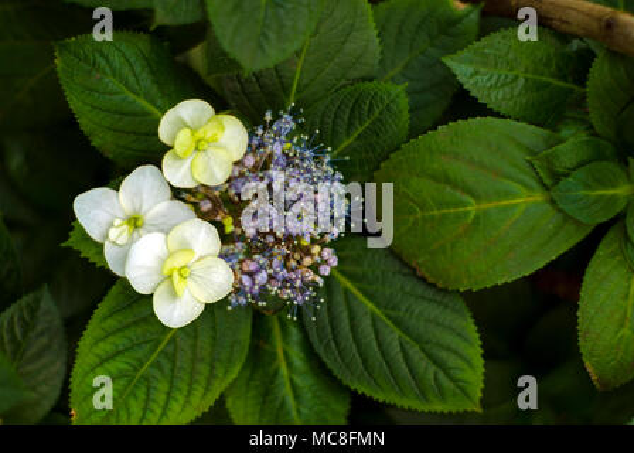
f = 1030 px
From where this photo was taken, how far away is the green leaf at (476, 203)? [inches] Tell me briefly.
In camera coordinates, the green leaf at (476, 203) has a depth of 14 in.

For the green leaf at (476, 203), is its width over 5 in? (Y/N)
N.

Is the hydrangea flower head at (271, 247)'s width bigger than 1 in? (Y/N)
Y.

